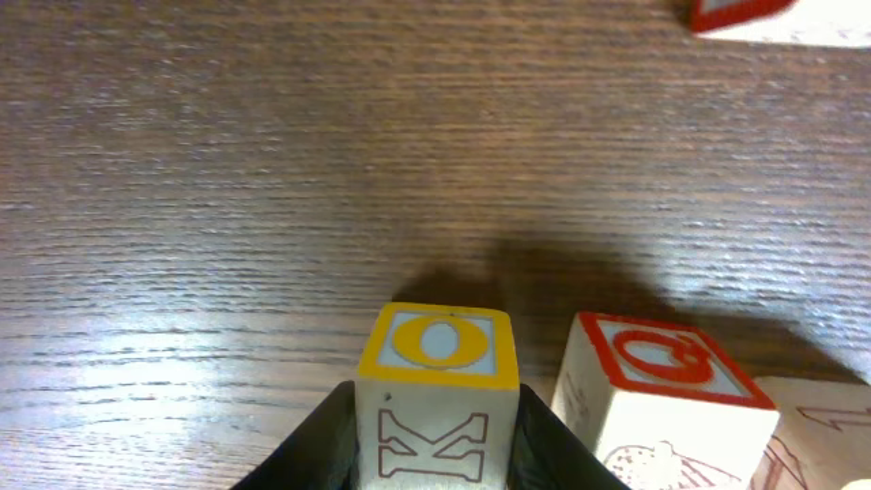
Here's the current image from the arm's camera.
Q: The yellow block seen at (479, 365), left or right of the fingertips, and how much (cm)? Roughly is fine. Reply in plain English.
A: The arm's lateral step to align the jaws with the yellow block seen at (479, 365) is 1cm to the right.
Q: What about the pale block seen at (437, 383), within 1cm of the jaw tips? Answer yes or no.
A: No
Q: Tell me the distance between the camera and the yellow block seen at (479, 365). (in cm) Roughly is fine. Reply in plain English.
A: The photo places the yellow block seen at (479, 365) at a depth of 8cm.
